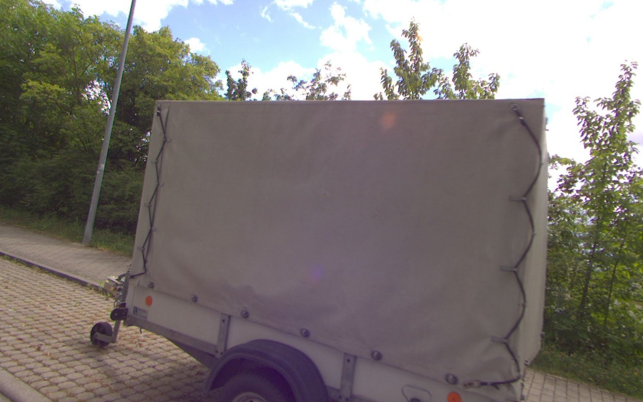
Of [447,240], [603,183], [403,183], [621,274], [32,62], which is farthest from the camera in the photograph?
[32,62]

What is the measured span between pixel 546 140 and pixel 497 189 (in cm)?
28

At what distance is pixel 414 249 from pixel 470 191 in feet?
1.22

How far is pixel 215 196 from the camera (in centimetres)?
267

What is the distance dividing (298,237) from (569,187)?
512cm

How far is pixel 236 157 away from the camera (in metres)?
2.62

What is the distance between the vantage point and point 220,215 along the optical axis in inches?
105

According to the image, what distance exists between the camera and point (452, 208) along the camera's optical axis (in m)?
1.93

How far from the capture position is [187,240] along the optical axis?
107 inches

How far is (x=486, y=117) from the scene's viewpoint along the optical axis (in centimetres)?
191

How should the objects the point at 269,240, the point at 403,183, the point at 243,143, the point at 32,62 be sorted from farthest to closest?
the point at 32,62 → the point at 243,143 → the point at 269,240 → the point at 403,183

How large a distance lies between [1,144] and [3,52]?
264cm

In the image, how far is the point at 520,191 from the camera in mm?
1792

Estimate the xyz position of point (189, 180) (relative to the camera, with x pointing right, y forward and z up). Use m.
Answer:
(-0.88, 2.81, 0.13)

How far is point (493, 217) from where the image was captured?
184 centimetres

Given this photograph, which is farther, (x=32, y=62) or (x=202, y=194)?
(x=32, y=62)

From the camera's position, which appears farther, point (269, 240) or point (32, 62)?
point (32, 62)

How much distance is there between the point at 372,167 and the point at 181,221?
4.50ft

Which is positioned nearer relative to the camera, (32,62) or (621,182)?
(621,182)

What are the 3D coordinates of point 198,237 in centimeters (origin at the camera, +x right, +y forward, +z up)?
(-78, 270, -22)

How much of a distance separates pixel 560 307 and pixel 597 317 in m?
1.46

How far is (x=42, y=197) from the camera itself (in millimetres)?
11012

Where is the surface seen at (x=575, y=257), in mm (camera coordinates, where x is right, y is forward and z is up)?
(3818, 6129, -823)
